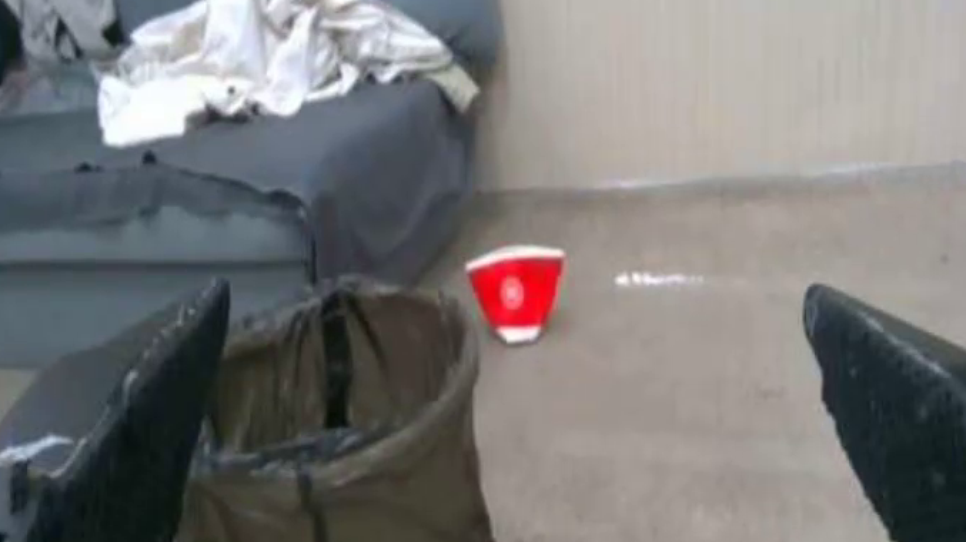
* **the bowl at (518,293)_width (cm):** 13
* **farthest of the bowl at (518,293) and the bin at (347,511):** bowl
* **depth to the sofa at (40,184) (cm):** 115
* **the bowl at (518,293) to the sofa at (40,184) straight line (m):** 0.80
